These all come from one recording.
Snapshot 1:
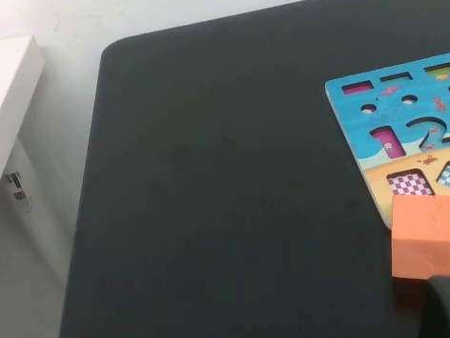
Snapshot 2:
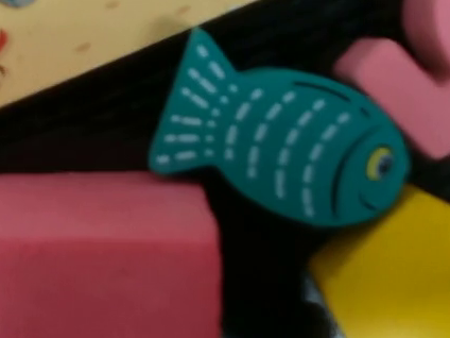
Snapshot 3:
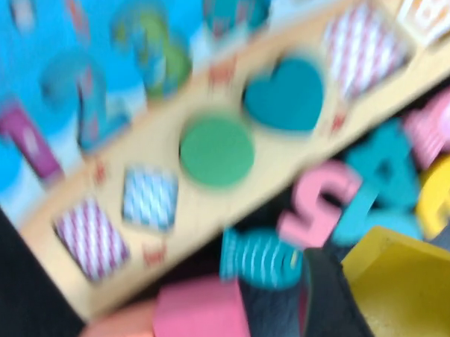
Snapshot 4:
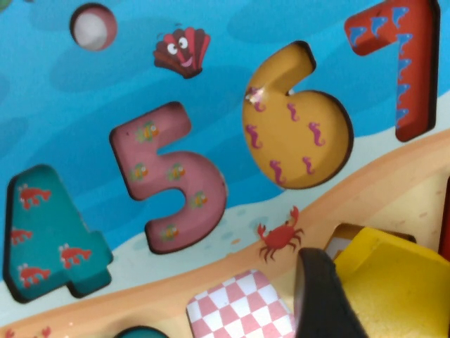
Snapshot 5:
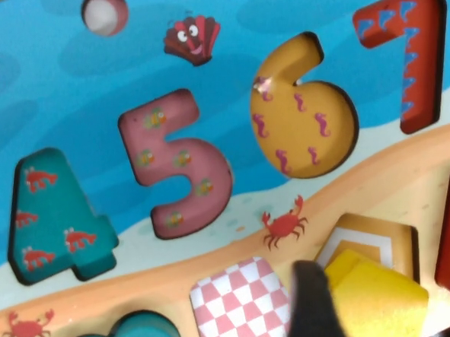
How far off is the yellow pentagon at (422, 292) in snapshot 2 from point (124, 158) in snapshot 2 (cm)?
about 5.7 cm
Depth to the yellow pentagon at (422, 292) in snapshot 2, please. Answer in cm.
about 11.5 cm
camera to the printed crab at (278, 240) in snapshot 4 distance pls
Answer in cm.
about 11.6 cm
